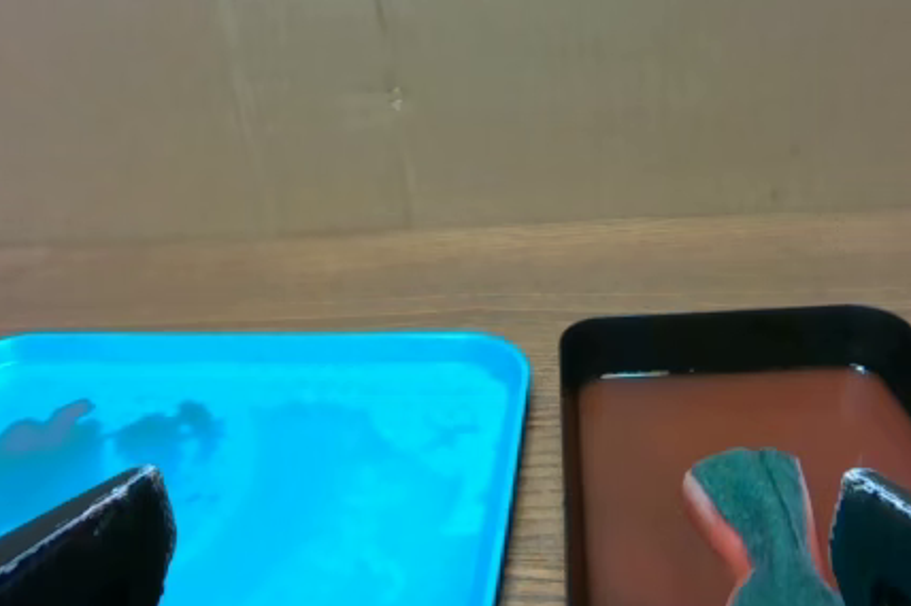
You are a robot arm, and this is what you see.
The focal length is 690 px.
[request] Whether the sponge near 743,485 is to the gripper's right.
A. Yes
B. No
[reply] A.
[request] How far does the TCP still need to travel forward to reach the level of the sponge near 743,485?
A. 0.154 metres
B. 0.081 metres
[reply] A.
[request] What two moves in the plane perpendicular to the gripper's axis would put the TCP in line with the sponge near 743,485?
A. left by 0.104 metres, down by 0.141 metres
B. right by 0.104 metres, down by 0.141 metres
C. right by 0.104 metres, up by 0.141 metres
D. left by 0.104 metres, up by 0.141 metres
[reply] B.
